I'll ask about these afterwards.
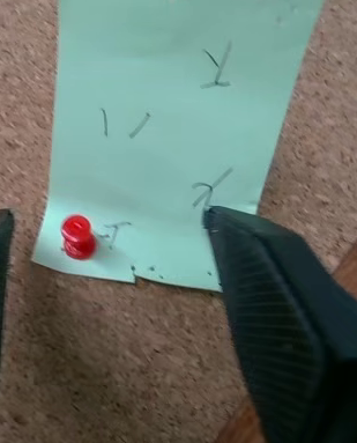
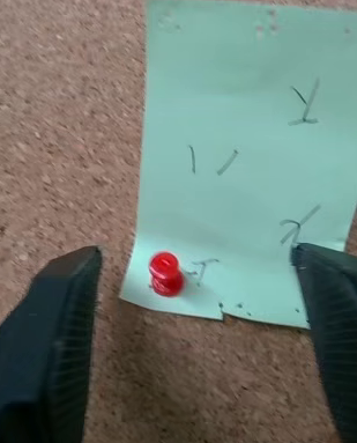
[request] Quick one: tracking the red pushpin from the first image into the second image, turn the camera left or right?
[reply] right
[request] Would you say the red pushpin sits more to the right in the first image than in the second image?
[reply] no
